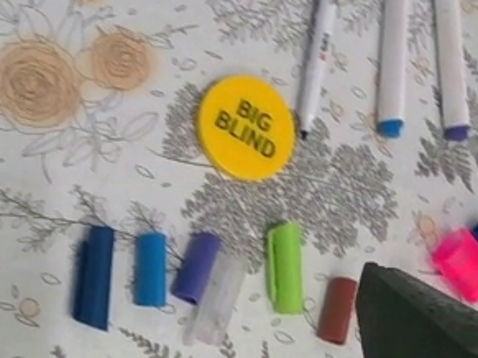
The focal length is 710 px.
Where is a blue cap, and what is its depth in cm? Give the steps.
Location: (151, 243)
Opposite edges: (151, 232), (151, 306)
Size in the image = 306 - 232 = 74 px
True size ≈ 3.1 cm
Depth = focal length × true size / size in the image = 710 × 3.1 / 74 = 29.7 cm
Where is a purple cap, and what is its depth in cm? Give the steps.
Location: (191, 281)
Opposite edges: (184, 299), (208, 234)
Size in the image = √((208 - 184)² + (299 - 234)²) = 69 px
True size ≈ 3.0 cm
Depth = focal length × true size / size in the image = 710 × 3.0 / 69 = 30.9 cm
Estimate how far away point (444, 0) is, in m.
0.391
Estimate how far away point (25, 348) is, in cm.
27.5
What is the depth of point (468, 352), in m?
0.095
